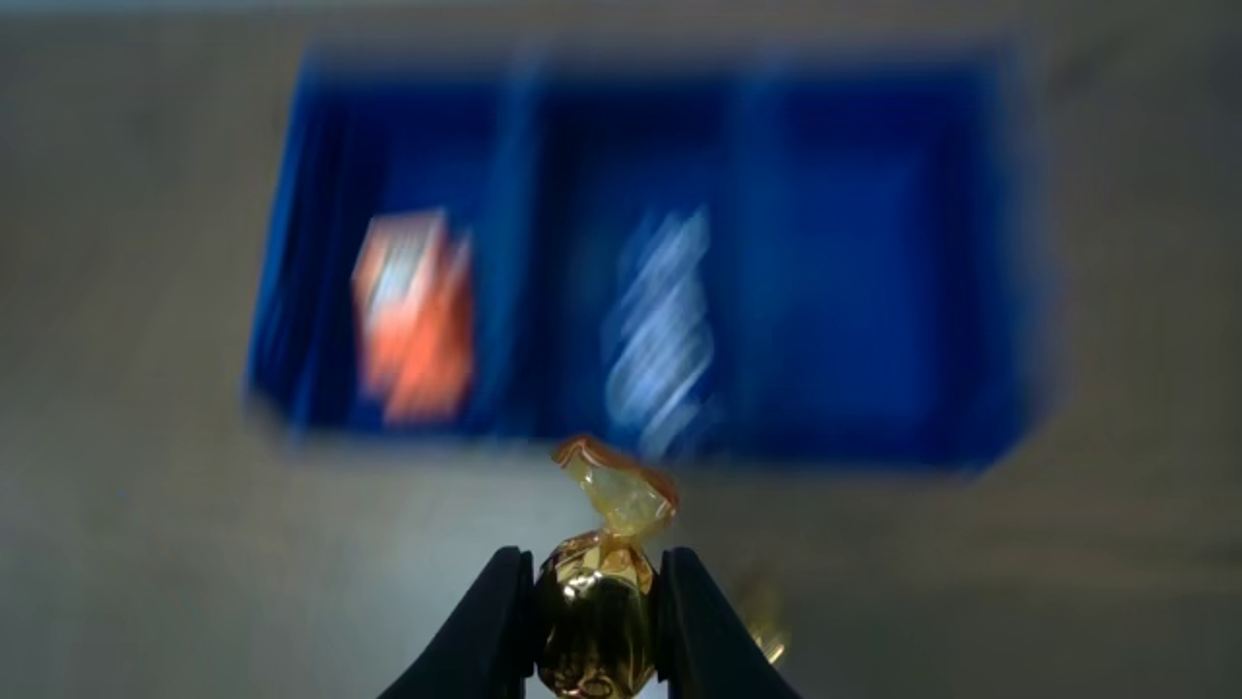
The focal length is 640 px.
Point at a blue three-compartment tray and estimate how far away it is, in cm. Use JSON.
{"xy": [847, 166], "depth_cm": 33.3}
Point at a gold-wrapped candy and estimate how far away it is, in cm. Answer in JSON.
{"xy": [596, 573], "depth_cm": 8.9}
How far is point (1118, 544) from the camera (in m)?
0.291
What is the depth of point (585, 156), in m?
0.333
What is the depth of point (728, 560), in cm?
29.8
